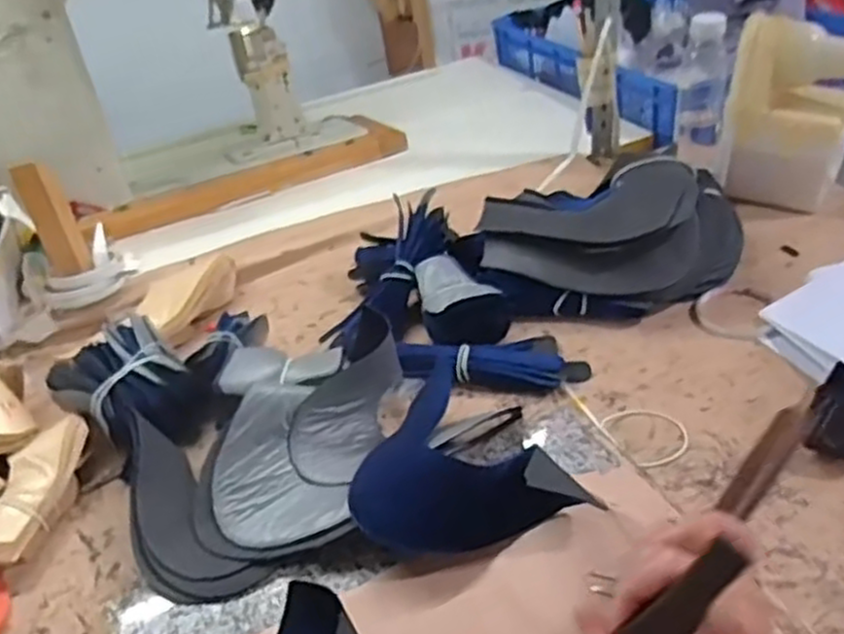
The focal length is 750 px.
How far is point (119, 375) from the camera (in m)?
0.662
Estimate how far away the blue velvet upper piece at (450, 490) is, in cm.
56.8
